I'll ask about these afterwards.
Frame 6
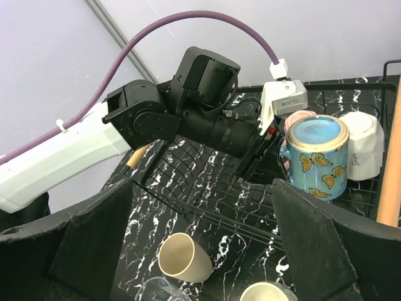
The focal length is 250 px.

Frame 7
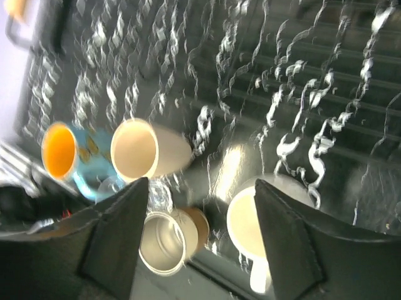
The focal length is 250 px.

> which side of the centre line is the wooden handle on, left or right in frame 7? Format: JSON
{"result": "left"}
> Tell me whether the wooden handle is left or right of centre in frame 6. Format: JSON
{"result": "right"}
